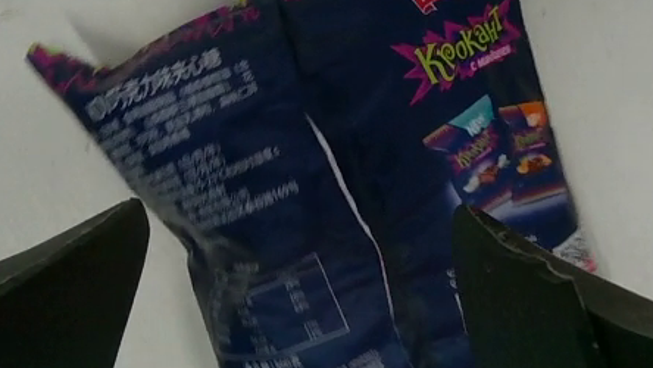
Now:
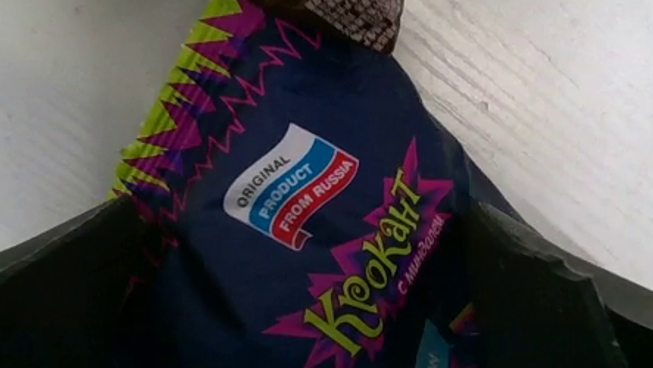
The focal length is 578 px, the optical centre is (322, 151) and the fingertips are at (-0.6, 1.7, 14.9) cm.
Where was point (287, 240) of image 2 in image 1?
[421, 6]
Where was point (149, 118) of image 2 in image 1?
out of view
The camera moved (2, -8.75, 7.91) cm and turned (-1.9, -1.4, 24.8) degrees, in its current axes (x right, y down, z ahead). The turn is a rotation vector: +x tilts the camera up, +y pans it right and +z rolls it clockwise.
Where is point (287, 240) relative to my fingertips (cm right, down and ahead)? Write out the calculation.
In image 1: (421, 6)
Lens distortion: small
With the camera's turn undone = (421, 6) rotated by (1.9, 1.4, -24.8) degrees = (361, -46)
Disparity in y = -46 - 240 = -286 px
Pixels from centre = -46 - 151 = -197 px
Depth = (focal length × move down - pixels from centre × move ahead) / disparity = (578 × (-8.75) - (-197) × 7.91) / (-286) = (-5057.5 - (-1558.27)) / (-286) = -3499.23 / (-286) = 12.2 cm
Right of the camera = (x - centre x) × depth / focal length = (287 - 322) × 12.2 / 578 = -0.7 cm
Down from the camera = (y - centre y) × depth / focal length = (240 - 151) × 12.2 / 578 = 1.9 cm
Offset = (right, down, depth) - fingertips = (-0.7, 1.9, 12.2) - (-0.6, 1.7, 14.9) = (-0.1, 0.2, -2.7) cm
Between the fingers? no
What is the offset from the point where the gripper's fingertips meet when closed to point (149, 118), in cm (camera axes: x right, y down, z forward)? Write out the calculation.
In image 1: out of view, so can't triangulate
Depth by eye ≈ 13.1 cm
Right of the camera = (x - centre x) × depth / focal length = (149 - 322) × 13.1 / 578 = -3.9 cm
Down from the camera = (y - centre y) × depth / focal length = (118 - 151) × 13.1 / 578 = -0.7 cm
Offset = (right, down, depth) - fingertips = (-3.9, -0.7, 13.1) - (-0.6, 1.7, 14.9) = (-3.3, -2.4, -1.8) cm
Between the fingers? no
